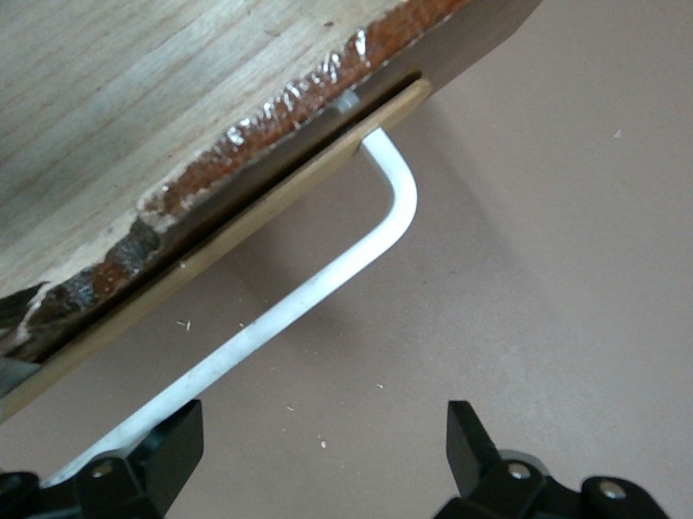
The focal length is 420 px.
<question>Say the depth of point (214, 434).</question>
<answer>It's 11.0 inches away.</answer>
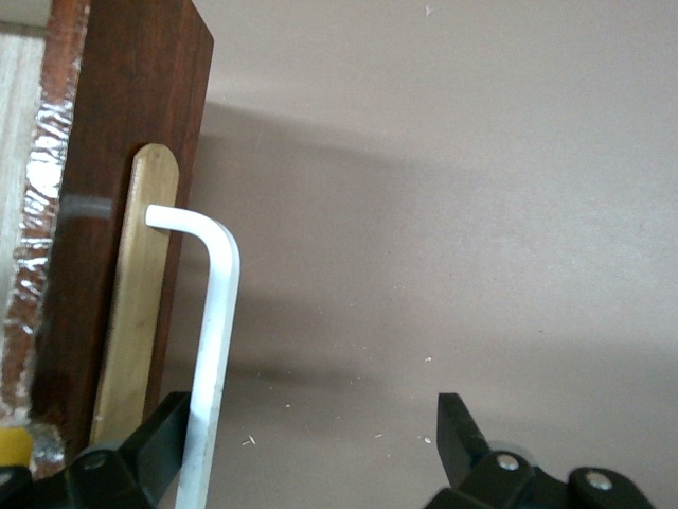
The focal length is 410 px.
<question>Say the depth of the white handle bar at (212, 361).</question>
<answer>It's 5.3 inches away.</answer>
